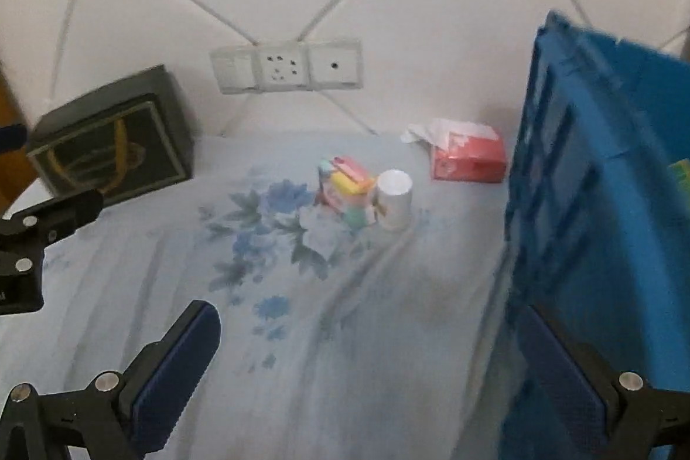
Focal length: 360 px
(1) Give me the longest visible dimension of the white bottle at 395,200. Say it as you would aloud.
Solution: eight centimetres
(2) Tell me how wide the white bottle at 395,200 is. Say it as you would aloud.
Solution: five centimetres
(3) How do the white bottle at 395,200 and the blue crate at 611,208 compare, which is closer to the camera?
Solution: the blue crate
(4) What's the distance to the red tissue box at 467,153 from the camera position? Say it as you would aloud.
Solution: fifty-two centimetres
